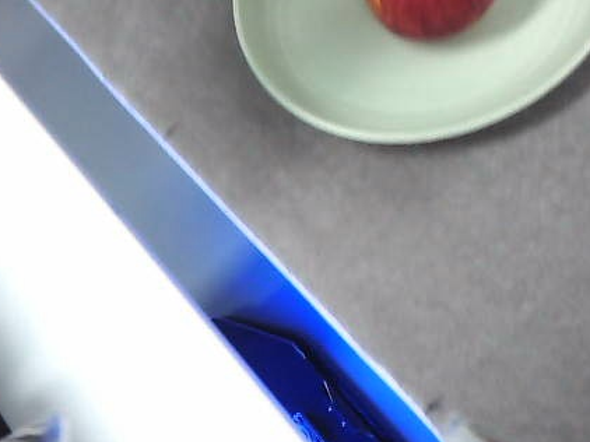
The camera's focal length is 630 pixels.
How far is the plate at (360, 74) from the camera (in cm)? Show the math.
Real size ≈ 16.8 cm
Opposite edges: (248, 60), (582, 60)
Size in the image = 582 - 248 = 334 px
Depth = focal length × real size / size in the image = 630 × 16.8 / 334 = 31.7 cm
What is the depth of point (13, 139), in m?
0.408
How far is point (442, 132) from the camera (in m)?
0.315
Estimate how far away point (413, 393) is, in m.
0.308
